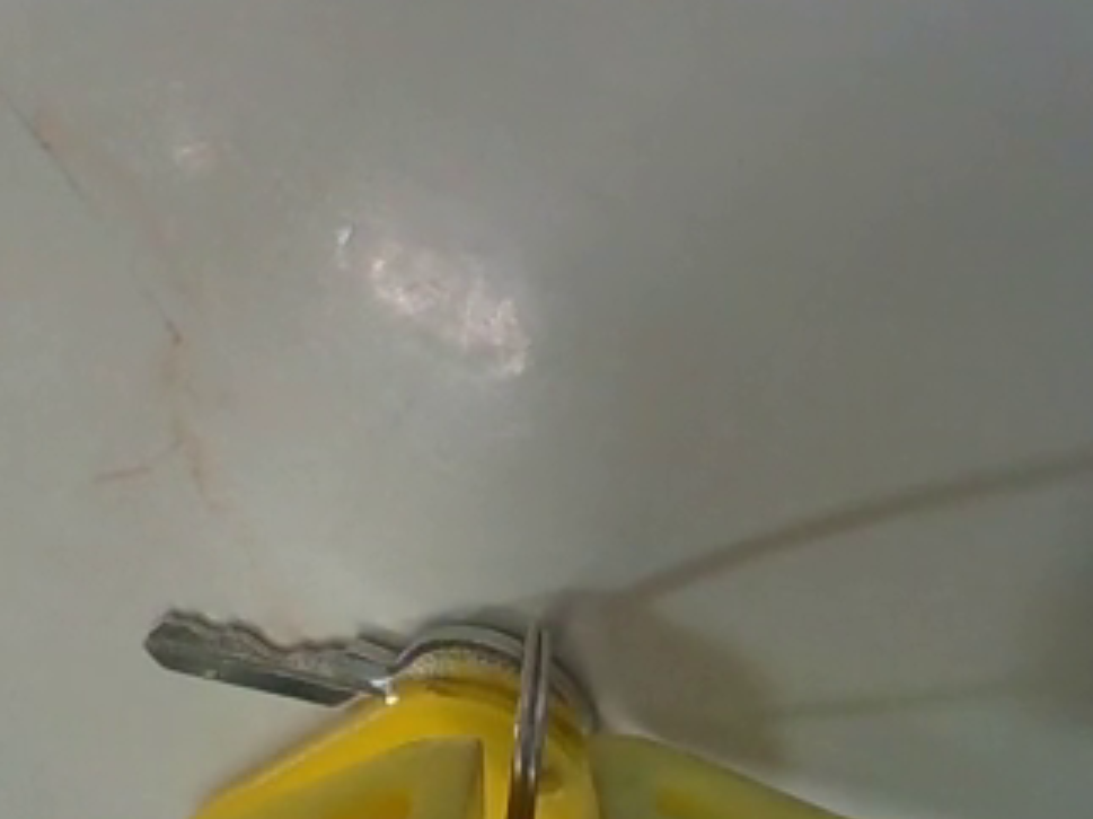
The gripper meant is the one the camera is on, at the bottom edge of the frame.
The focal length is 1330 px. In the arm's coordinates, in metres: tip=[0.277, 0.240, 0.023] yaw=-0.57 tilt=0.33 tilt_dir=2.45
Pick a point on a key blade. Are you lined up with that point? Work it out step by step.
Key blade: pixel (262, 661)
Spot straight below the gripper: (557, 754)
Error right in the image ≈ -0.028 m
Error up in the image ≈ -0.003 m
Image right, in the arm's axes = (cos(yaw), sin(yaw)) = (cos(-0.57), sin(-0.57)) = (0.842, -0.540)
Image up, in the arm's axes = (-sin(yaw), cos(yaw)) = (0.540, 0.842)
Move = error right × image right + error up × image up = -0.028 × (0.842, -0.540) + (-0.003) × (0.540, 0.842) = (-0.025, 0.013) m
Target = tip + move = (0.277, 0.240) + (-0.025, 0.013) = (0.252, 0.253) m
Length of the move = √((-0.025)² + 0.013²) = 0.028 m
Lined up (within 0.02 m)? 0.028 ≥ 0.02, so no
